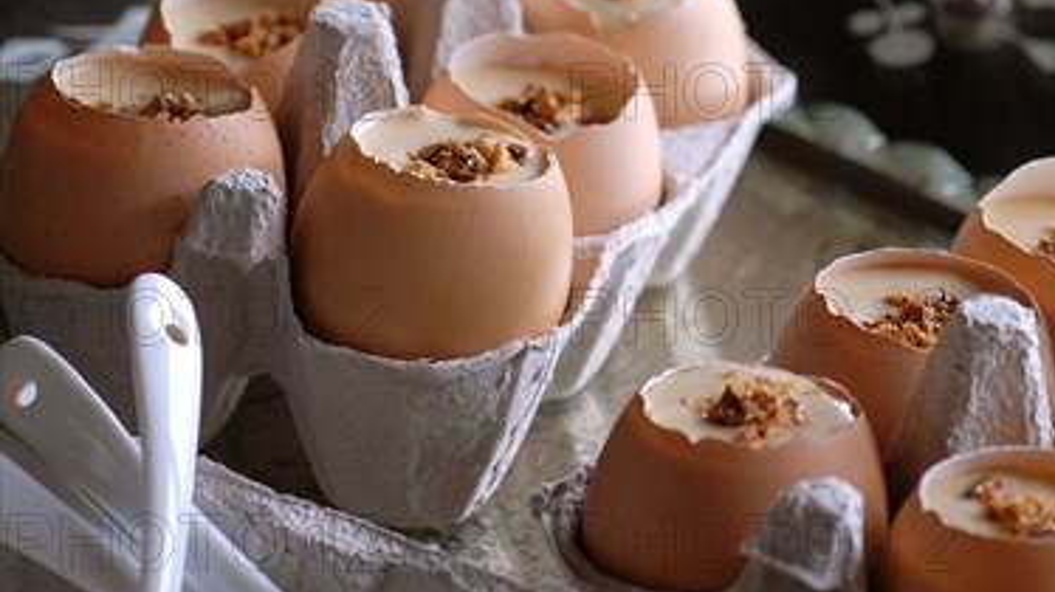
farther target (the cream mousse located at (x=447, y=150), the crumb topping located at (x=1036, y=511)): The cream mousse.
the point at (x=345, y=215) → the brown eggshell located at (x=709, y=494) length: 9.0 centimetres.
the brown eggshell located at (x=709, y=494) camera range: 55.8 centimetres.
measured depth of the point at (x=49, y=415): 58.0 centimetres.
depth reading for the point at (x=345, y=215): 61.6 centimetres.
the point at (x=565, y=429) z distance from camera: 67.1 centimetres.
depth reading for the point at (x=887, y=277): 61.6 centimetres.
